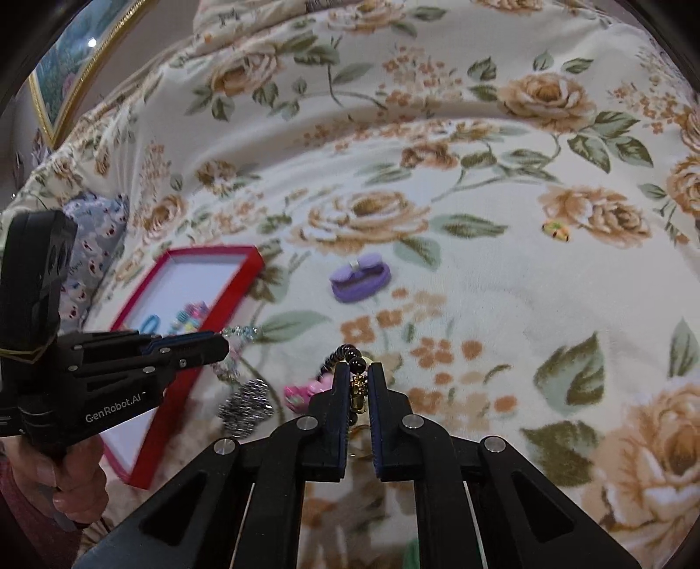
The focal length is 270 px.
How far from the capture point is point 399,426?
7.8 cm

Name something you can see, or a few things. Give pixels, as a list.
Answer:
- silver chain (245, 407)

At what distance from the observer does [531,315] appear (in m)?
0.159

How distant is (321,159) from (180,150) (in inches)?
14.11

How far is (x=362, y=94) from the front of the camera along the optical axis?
1.228 ft

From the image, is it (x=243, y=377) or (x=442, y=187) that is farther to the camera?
(x=442, y=187)

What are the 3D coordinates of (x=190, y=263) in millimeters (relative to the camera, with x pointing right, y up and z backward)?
(-249, 56, -351)

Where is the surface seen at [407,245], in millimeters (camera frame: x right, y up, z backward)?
(47, 49, -237)

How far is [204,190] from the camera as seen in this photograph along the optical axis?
0.501 m

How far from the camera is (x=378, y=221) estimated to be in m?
0.272

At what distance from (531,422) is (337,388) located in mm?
113

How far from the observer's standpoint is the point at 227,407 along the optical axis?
0.186m

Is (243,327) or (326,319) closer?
(326,319)

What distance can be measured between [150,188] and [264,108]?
0.378 metres

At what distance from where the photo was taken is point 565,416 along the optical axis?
10.9 cm

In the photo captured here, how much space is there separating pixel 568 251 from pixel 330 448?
237mm

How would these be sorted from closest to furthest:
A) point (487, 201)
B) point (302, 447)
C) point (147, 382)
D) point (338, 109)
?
point (302, 447) < point (147, 382) < point (487, 201) < point (338, 109)

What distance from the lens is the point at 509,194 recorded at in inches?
9.74
